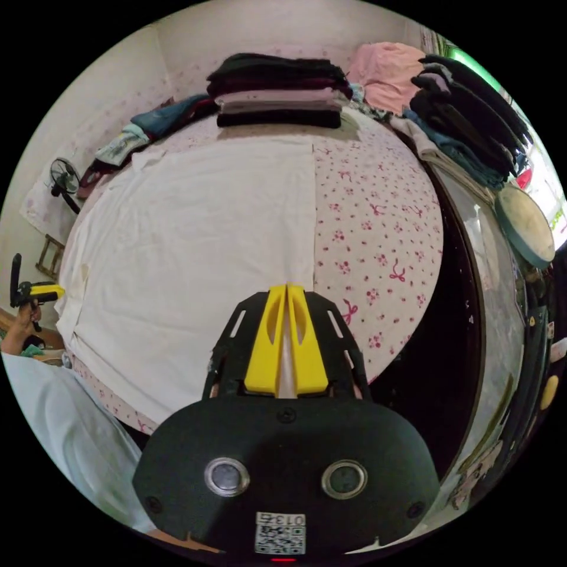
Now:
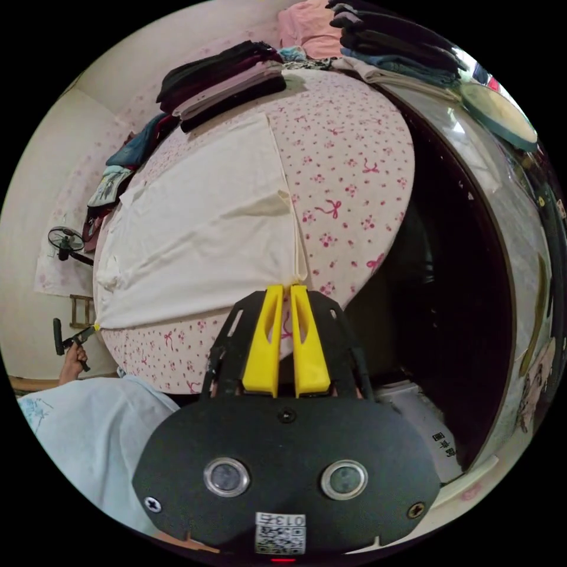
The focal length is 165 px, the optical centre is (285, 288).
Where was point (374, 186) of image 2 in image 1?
[394, 298]
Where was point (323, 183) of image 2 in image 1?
[347, 275]
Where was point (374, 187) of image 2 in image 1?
[395, 299]
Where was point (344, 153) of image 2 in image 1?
[379, 243]
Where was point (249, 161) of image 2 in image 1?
[274, 203]
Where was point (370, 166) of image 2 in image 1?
[398, 271]
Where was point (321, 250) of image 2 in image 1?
hidden
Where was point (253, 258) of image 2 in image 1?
hidden
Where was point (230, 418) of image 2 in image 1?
on the gripper
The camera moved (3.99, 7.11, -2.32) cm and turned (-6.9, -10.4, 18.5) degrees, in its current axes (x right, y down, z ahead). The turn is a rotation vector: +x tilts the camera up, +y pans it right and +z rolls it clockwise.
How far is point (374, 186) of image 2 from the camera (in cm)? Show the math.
Same point in image 1: (394, 298)
Lens distortion: too large to triangulate
Depth by eye: about 16.2 cm
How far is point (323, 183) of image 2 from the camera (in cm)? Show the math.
Same point in image 1: (347, 275)
Lens distortion: too large to triangulate
Depth by eye: about 18.1 cm
